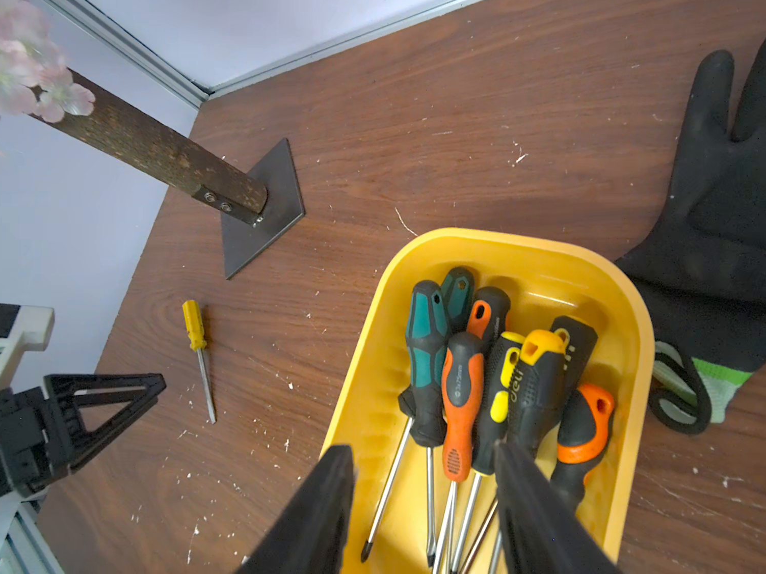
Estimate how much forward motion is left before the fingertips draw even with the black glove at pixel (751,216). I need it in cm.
Roughly 12.8 centimeters.
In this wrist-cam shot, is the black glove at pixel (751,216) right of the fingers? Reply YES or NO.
YES.
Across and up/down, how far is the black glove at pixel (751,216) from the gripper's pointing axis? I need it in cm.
Right 19.1 centimeters, up 2.6 centimeters.
